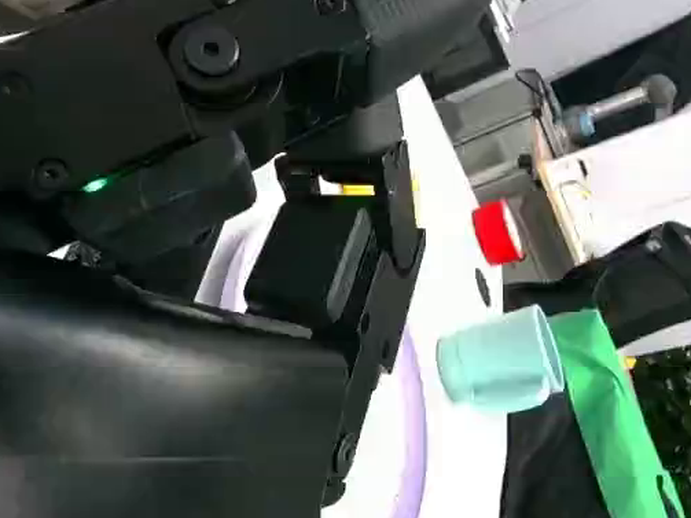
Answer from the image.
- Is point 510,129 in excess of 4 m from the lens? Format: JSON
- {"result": false}
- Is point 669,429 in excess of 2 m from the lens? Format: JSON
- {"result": true}
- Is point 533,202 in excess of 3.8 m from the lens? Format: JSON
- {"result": false}
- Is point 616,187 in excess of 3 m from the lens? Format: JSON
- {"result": false}
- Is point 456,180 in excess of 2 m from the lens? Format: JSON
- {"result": false}
